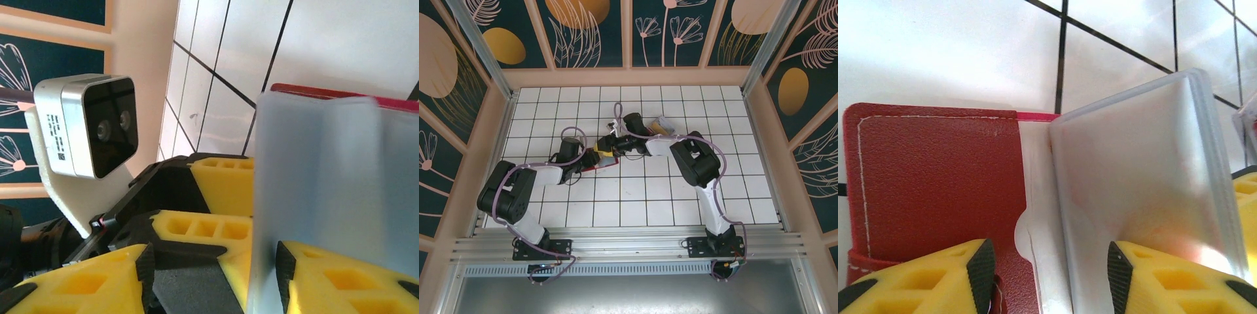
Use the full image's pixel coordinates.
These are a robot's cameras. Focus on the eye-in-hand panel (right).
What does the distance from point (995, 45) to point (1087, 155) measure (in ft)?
0.209

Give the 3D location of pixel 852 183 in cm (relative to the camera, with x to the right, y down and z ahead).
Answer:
(-6.2, 0.8, 8.1)

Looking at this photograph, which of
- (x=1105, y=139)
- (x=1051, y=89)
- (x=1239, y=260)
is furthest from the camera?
(x=1051, y=89)

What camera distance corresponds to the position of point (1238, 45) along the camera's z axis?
0.251 m

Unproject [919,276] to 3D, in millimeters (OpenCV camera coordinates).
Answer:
(-35, 32, 70)

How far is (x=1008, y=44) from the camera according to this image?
11.8 cm

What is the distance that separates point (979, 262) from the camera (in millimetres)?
80

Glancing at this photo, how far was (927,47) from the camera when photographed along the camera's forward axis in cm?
9.9

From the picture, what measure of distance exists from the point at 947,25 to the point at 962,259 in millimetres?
90

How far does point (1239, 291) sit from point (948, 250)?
78 mm

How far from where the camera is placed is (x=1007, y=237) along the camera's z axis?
0.106 meters

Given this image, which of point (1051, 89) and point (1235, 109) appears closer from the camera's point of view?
point (1051, 89)

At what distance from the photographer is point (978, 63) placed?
109 millimetres

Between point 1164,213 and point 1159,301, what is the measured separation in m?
0.032

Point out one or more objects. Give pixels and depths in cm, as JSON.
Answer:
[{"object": "red card holder", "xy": [936, 184], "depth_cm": 9.4}]

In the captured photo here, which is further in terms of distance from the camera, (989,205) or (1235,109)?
(1235,109)

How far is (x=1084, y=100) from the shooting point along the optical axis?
0.450 feet

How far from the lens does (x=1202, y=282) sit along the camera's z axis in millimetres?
63
